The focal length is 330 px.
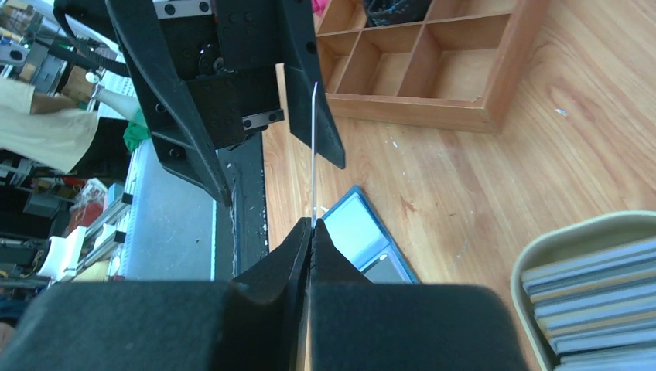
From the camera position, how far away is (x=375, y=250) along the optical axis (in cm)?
32.4

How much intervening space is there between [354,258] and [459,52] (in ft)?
0.781

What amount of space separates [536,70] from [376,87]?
0.170 metres

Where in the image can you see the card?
(313,148)

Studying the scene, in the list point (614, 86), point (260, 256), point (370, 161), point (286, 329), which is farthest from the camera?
point (260, 256)

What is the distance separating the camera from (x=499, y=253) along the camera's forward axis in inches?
10.26

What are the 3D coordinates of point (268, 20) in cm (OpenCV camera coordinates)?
(-3.7, -10.7, 21.6)

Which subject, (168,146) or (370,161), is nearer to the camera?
(168,146)

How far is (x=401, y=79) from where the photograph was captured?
32.3 centimetres

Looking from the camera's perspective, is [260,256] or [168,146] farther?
[260,256]

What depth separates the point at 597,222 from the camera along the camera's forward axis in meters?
0.193

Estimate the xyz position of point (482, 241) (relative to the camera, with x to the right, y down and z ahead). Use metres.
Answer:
(0.129, 0.048, 0.273)

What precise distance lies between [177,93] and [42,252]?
1.103 m

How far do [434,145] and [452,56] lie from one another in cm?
9.9

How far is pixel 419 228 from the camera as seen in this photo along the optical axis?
12.33 inches

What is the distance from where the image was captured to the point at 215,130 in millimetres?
227

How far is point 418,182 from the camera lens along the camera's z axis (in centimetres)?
33.0

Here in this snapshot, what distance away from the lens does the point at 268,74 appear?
23.9cm
